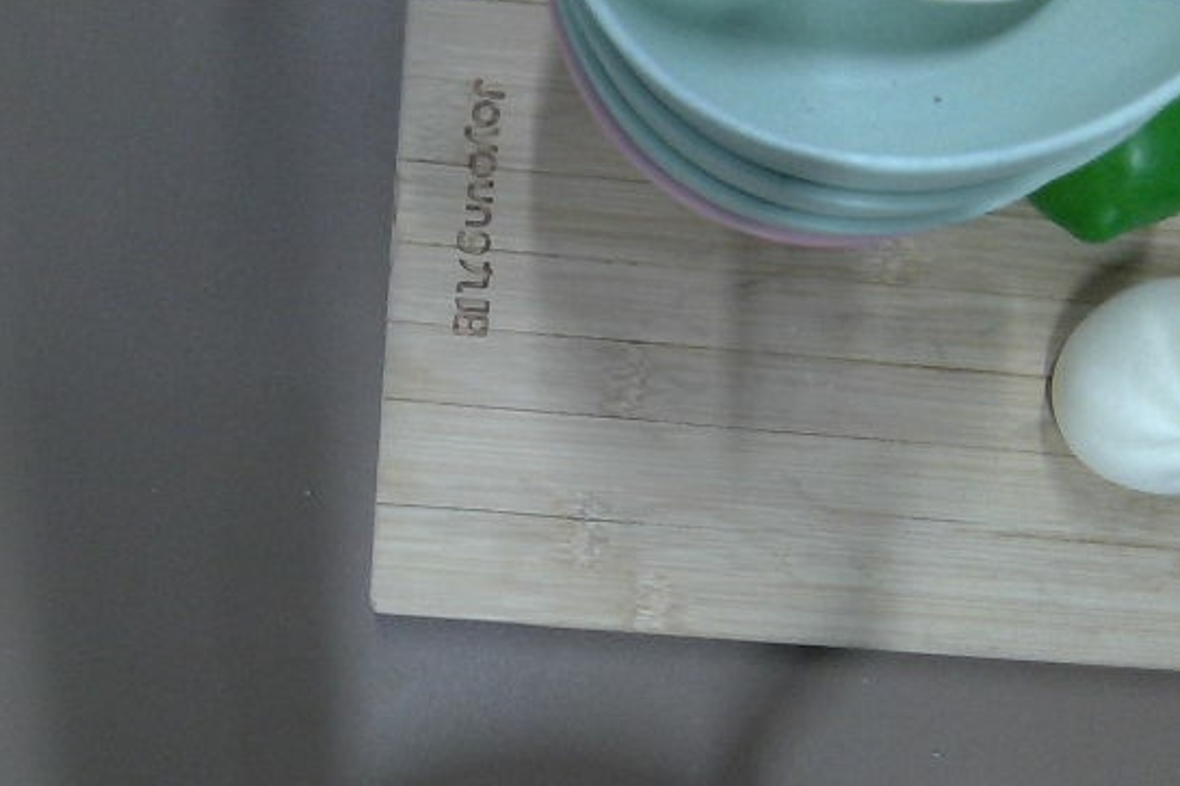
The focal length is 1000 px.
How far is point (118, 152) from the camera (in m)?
0.296
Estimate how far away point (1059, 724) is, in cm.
32.4
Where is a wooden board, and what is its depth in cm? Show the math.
Pixel: (700, 431)
Opposite edges: (392, 281), (1070, 326)
Size in pixels = sqrt((1070 - 392)^2 + (326 - 281)^2) = 679 px
Real size: about 19.8 cm
Depth = focal length * real size / size in pixels = 1000 * 19.8 / 679 = 29.2 cm
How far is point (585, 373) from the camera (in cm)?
29.1
